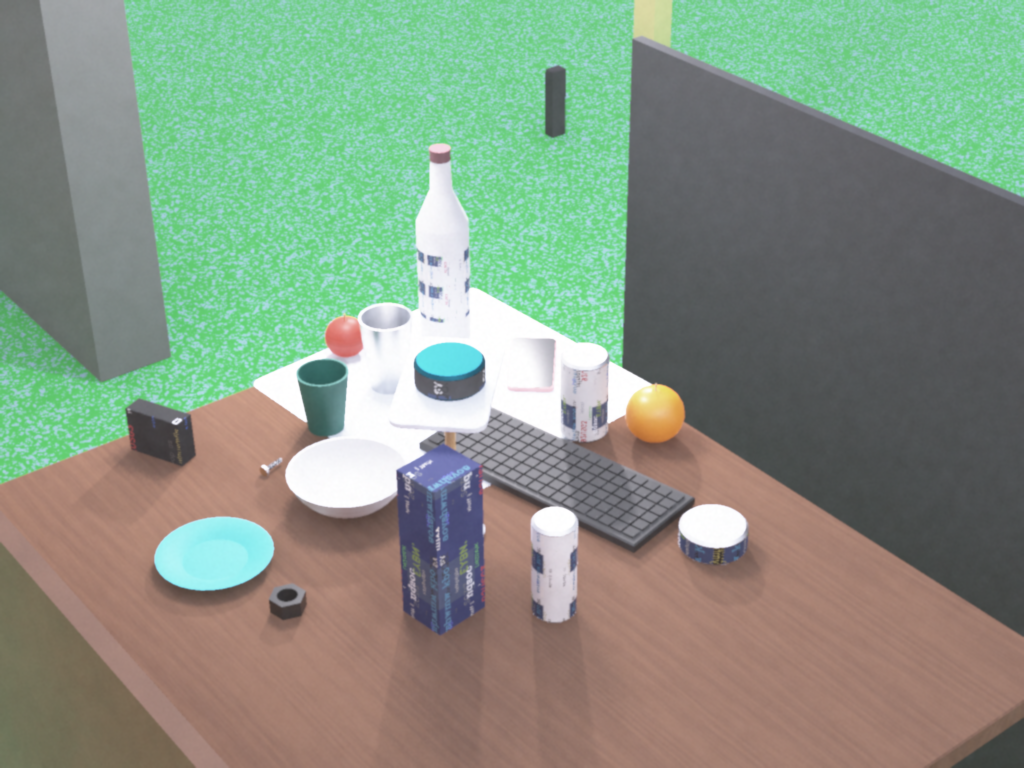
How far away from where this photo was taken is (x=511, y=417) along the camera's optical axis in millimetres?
2338

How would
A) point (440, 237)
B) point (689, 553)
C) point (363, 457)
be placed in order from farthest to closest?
point (440, 237) > point (363, 457) > point (689, 553)

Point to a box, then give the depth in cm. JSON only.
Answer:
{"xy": [441, 538], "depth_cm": 191.4}

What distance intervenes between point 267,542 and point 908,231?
948 mm

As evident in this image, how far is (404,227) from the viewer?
4.724 meters

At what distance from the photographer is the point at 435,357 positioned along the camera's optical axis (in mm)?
2004

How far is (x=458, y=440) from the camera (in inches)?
90.21

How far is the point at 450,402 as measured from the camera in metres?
1.986

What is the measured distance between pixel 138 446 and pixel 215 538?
23.6 cm

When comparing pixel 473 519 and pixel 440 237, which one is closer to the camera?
pixel 473 519

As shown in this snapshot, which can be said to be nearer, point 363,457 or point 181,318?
point 363,457

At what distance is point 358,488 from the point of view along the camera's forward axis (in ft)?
7.297

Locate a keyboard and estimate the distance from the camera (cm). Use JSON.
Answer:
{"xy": [569, 480], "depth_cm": 221.2}

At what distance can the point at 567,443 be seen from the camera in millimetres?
2289

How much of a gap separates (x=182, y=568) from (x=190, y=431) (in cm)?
24.7

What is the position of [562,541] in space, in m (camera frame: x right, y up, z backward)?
(0.057, -0.178, -1.934)

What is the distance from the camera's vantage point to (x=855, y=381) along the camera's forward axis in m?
2.495

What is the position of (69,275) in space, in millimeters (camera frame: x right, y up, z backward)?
(-1025, 251, -3974)

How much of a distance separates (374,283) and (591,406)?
7.363 feet
